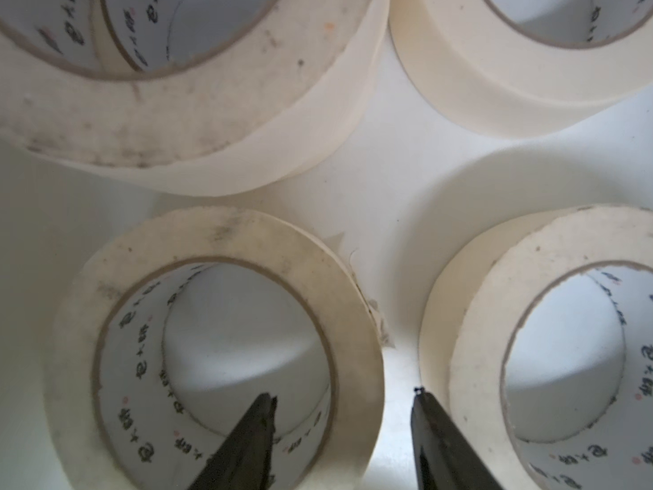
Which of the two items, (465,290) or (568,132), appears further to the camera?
(568,132)

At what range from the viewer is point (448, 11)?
9.7 centimetres

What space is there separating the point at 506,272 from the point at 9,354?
8.49 inches

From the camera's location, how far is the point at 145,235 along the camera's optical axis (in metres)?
0.104

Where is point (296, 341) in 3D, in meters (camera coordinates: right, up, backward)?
(-0.013, -0.041, -0.138)

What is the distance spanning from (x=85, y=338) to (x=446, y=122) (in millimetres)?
159

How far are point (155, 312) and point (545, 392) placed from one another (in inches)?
6.89

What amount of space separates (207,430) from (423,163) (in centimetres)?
14.9

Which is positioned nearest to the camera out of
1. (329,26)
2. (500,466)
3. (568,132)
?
(329,26)

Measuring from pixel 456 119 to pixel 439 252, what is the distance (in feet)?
0.186

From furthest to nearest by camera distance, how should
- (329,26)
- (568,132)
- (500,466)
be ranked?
(568,132)
(500,466)
(329,26)

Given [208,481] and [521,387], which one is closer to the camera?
[208,481]

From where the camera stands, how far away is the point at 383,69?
0.135 meters

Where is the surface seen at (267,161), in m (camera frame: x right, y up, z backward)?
(-0.015, 0.021, -0.081)

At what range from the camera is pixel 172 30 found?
14.1 centimetres

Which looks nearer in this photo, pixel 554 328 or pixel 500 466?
pixel 500 466

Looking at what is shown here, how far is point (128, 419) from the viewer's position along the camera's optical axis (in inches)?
4.45

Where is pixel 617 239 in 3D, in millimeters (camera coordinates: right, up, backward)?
(100, 2, -95)

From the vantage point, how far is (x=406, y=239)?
135 millimetres

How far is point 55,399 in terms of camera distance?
0.105 m

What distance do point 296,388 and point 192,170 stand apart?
10.4 centimetres

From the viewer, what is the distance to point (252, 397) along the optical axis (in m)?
0.139

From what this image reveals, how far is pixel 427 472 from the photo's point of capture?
8.2 centimetres
